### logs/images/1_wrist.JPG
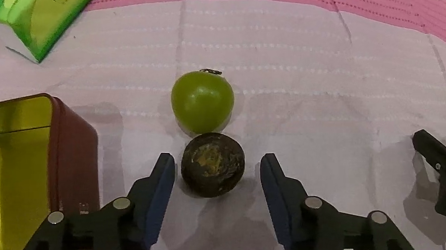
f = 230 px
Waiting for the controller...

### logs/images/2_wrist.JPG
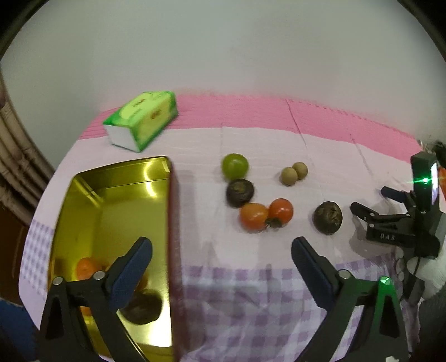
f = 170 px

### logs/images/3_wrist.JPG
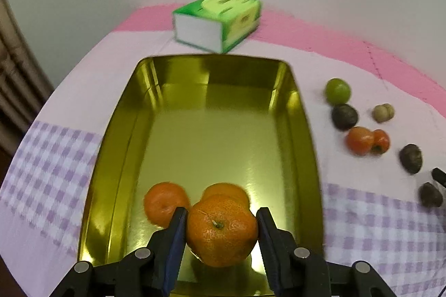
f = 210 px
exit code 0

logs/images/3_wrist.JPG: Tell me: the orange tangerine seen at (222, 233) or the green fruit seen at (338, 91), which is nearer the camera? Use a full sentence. Between the green fruit seen at (338, 91) and the orange tangerine seen at (222, 233), the nearer to the camera turns out to be the orange tangerine.
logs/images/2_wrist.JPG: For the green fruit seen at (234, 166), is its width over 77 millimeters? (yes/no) No.
